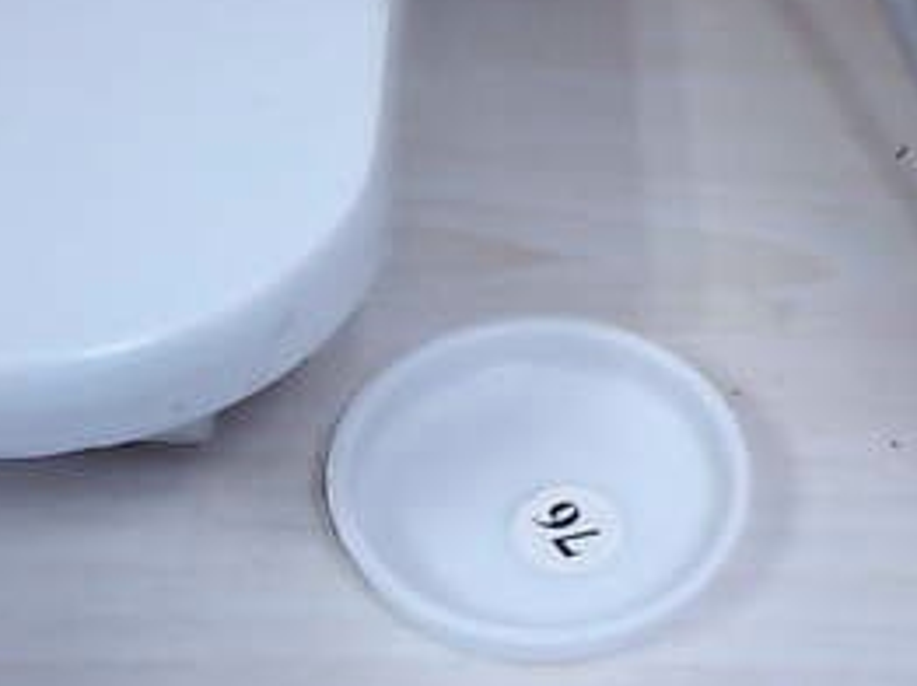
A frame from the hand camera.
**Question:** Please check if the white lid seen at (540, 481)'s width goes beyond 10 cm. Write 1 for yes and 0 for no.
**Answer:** 0

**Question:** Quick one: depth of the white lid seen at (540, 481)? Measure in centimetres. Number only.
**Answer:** 27

